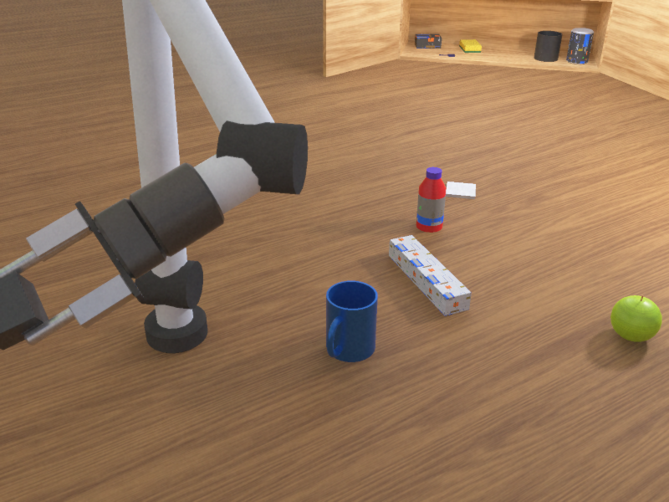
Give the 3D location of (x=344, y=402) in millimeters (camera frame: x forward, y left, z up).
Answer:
(944, -13, -211)

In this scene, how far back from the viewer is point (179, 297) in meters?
0.98

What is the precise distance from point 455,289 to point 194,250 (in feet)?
1.65

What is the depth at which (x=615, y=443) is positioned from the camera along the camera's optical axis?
88.3cm

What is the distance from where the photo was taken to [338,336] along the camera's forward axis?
1.00 m

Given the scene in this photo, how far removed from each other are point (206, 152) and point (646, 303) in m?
1.09

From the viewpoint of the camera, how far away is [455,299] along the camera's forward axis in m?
1.11

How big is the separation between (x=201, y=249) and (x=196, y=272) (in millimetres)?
287

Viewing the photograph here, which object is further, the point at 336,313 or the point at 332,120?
the point at 332,120

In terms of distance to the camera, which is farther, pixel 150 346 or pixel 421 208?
pixel 421 208

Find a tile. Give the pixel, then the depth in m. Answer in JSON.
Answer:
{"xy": [461, 190], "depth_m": 1.510}

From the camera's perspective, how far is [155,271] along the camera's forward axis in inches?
38.74

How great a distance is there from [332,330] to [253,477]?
230mm

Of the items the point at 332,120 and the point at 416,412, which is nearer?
the point at 416,412

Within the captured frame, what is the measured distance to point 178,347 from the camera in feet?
3.36

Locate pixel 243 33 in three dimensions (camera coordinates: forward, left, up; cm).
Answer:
(277.8, 37.2, 89.2)

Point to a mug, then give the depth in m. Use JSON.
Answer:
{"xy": [351, 323], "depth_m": 0.980}

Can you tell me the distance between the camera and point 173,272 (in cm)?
98.4

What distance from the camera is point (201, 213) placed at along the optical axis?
65.4cm
